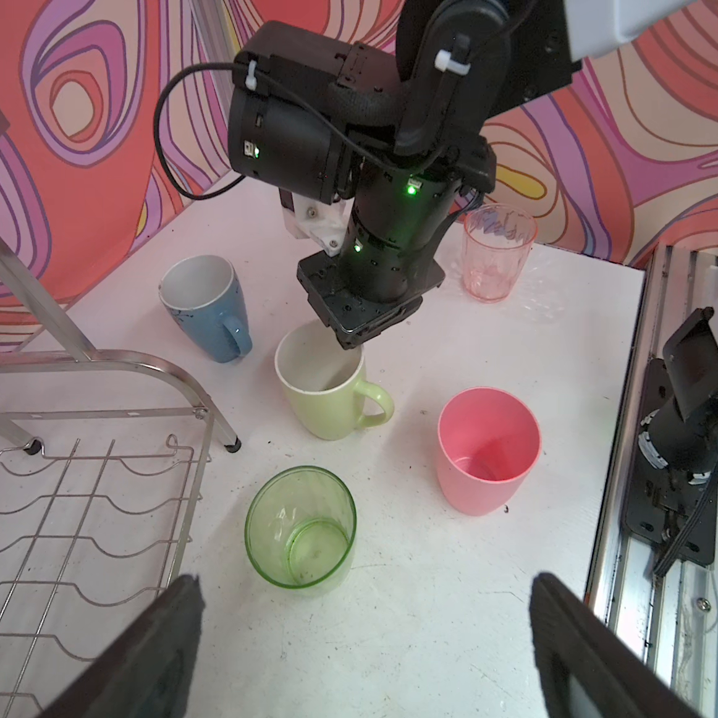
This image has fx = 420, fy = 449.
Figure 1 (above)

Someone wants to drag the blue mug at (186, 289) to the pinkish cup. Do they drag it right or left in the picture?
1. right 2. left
1. right
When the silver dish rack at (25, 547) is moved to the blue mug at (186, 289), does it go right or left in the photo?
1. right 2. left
1. right
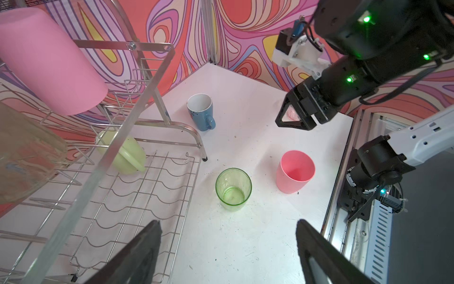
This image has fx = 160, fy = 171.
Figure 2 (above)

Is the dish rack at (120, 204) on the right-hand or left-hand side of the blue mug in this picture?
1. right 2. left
2. left
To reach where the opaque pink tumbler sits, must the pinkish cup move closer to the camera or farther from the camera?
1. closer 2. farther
1. closer
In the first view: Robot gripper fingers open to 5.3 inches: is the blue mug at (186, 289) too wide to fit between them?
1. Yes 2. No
2. No
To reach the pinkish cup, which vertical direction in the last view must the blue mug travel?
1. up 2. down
2. down
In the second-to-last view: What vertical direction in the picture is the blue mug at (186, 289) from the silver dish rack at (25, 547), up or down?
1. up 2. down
1. up
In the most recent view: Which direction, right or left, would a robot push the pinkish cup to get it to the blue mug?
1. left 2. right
1. left
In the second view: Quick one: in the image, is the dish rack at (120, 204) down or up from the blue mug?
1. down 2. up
1. down
